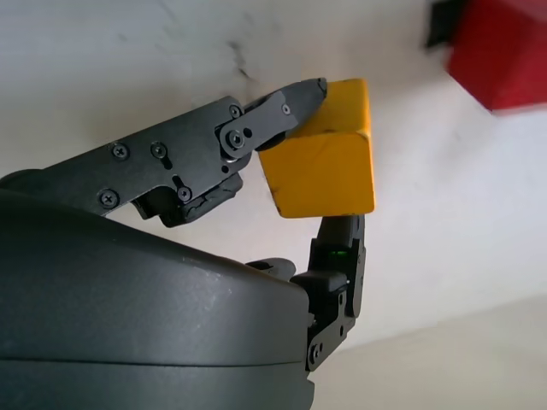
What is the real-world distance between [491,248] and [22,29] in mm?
465

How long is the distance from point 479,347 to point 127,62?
2.365ft

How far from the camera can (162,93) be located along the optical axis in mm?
180

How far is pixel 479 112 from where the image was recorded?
0.770ft

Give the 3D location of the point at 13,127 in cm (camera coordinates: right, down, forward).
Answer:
(-14.2, -4.2, 17.6)

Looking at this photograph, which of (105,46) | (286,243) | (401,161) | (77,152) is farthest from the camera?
(286,243)

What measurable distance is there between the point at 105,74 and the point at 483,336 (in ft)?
2.390

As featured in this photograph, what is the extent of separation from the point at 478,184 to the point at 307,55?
0.694ft

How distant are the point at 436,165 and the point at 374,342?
479 millimetres

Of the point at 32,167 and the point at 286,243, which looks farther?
the point at 286,243

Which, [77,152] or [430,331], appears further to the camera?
[430,331]

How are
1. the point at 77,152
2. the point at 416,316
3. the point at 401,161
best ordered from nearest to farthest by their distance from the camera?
the point at 77,152, the point at 401,161, the point at 416,316

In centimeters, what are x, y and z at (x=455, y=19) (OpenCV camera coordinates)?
(9.4, -10.1, 18.0)

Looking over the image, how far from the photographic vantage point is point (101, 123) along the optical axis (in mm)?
185

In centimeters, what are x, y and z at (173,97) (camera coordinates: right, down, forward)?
(-5.9, -5.9, 18.3)

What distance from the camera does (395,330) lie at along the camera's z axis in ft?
2.025

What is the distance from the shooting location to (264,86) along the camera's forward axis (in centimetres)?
18.9

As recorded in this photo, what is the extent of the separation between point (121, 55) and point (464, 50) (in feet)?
0.593

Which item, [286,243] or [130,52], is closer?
[130,52]

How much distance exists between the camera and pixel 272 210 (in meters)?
0.278

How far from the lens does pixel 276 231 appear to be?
0.988 feet

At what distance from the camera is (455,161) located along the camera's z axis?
0.272 metres

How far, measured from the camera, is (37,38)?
14.8cm
